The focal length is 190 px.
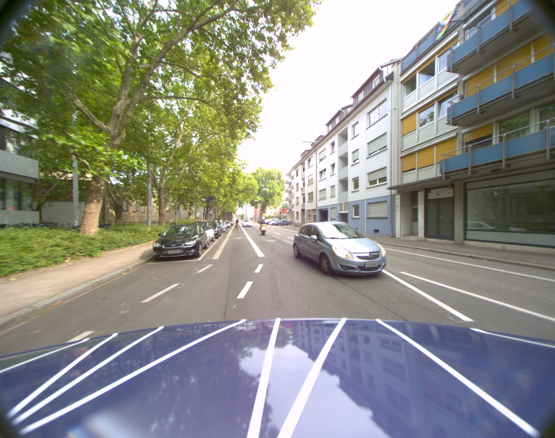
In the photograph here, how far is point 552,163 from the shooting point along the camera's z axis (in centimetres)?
676

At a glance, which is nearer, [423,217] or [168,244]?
[168,244]

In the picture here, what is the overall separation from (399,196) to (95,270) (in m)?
17.3

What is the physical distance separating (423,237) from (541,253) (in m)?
4.93

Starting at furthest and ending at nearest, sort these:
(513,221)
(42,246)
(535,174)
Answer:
1. (513,221)
2. (535,174)
3. (42,246)

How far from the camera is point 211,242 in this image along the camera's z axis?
47.5 ft

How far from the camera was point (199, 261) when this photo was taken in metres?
8.27

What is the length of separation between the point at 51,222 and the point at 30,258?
30.7 meters

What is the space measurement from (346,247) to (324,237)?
179cm

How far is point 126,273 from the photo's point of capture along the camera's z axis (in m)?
6.36

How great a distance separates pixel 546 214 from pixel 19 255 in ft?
79.2

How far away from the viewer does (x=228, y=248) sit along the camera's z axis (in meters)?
11.7

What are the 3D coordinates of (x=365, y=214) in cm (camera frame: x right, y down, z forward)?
(814, -61, 1823)

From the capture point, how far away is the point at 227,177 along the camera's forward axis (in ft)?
89.0

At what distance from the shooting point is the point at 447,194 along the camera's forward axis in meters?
11.3

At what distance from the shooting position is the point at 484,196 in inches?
418

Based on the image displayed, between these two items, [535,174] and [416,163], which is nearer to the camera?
[535,174]

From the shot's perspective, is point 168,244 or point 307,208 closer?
point 168,244

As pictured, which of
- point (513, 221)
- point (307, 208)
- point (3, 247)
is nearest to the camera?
point (3, 247)

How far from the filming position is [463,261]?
7887 millimetres

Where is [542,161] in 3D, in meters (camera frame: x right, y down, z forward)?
(9.21, -2.07, 6.80)

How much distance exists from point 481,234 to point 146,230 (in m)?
19.4

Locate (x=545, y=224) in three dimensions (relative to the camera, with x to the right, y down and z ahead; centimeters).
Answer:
(1602, 20, 1168)
